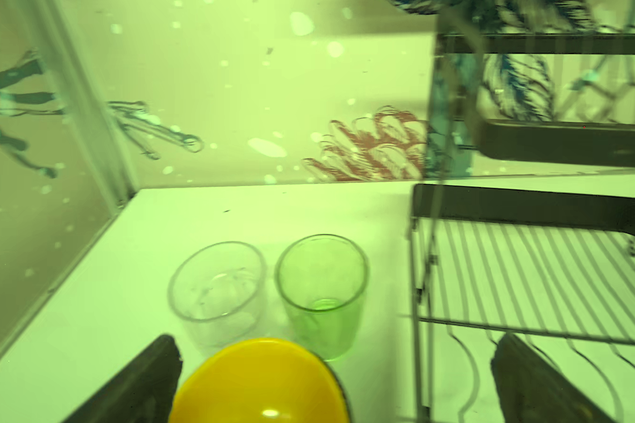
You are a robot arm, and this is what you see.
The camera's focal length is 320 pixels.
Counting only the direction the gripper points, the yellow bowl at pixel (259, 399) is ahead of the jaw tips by 7 centimeters.
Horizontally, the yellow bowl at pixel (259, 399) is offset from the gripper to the left.
